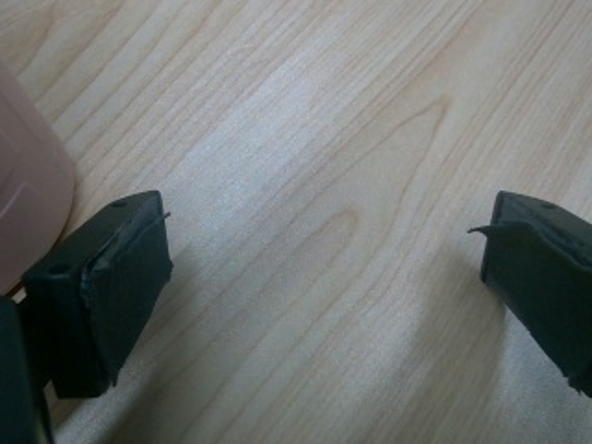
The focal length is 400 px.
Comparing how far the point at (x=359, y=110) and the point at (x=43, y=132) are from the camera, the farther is the point at (x=359, y=110).
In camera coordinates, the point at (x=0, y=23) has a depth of 139 mm.
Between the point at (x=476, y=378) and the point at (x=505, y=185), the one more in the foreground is the point at (x=476, y=378).
